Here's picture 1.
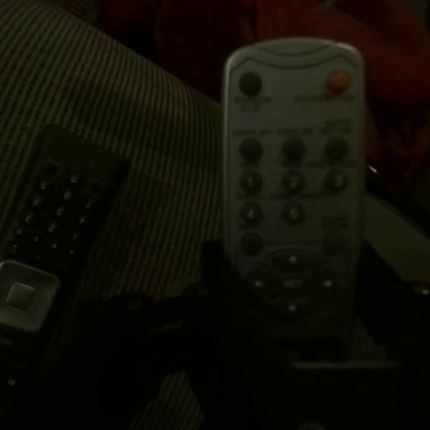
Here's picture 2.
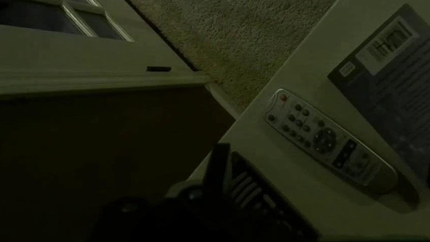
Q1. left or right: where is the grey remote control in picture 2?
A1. right

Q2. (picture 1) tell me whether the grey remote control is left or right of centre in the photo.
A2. right

